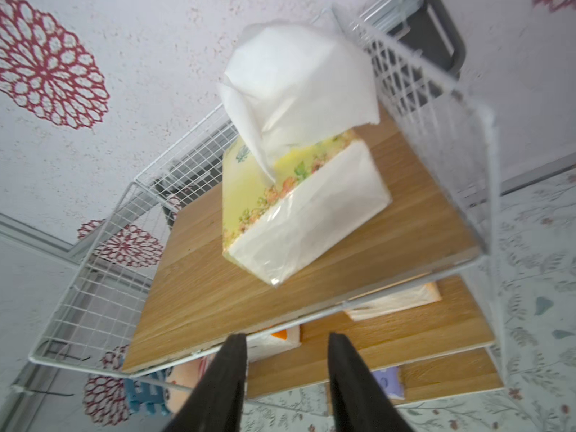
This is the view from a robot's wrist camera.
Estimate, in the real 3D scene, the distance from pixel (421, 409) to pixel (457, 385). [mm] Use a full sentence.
distance from pixel (421, 409) to pixel (457, 385) is roughly 71 millimetres
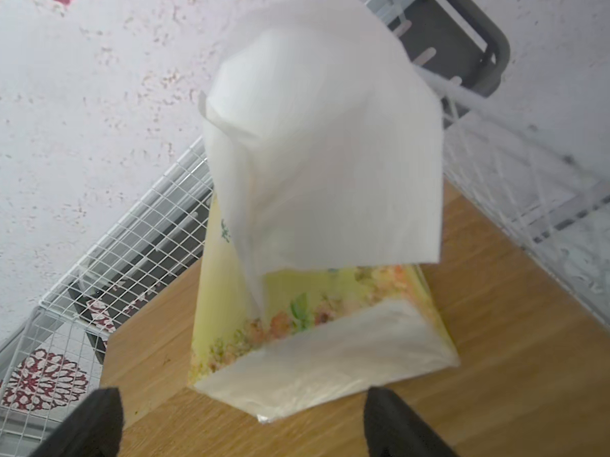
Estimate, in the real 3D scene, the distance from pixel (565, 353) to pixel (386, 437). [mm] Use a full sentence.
distance from pixel (565, 353) to pixel (386, 437) is roughly 67 millimetres
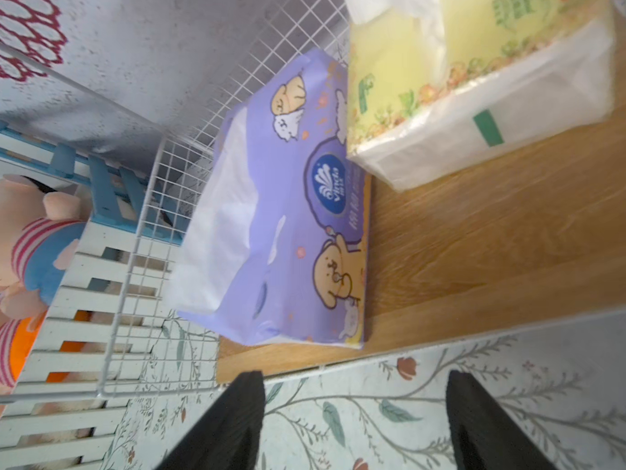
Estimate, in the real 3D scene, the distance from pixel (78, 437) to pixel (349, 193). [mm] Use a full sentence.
distance from pixel (78, 437) to pixel (349, 193) is roughly 419 millimetres
